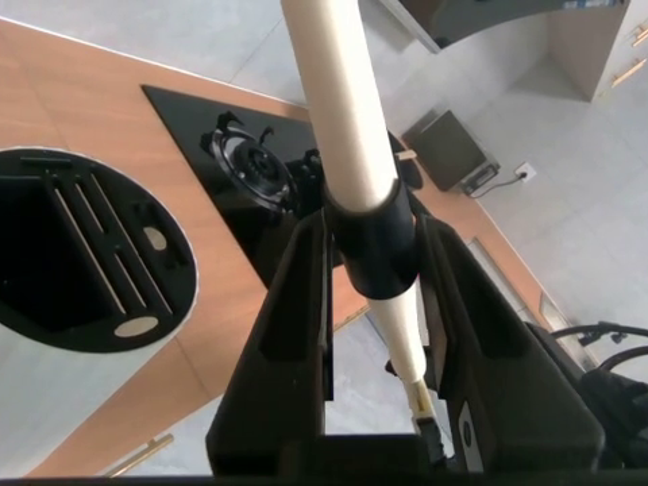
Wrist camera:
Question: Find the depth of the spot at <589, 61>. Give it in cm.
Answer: 142.5 centimeters

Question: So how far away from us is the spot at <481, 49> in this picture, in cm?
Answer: 146.9 centimeters

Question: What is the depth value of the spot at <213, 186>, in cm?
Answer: 70.3 centimeters

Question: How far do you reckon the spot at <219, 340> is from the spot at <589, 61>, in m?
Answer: 1.536 meters

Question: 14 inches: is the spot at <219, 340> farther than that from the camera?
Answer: yes

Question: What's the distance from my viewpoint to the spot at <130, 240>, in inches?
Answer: 10.1 inches

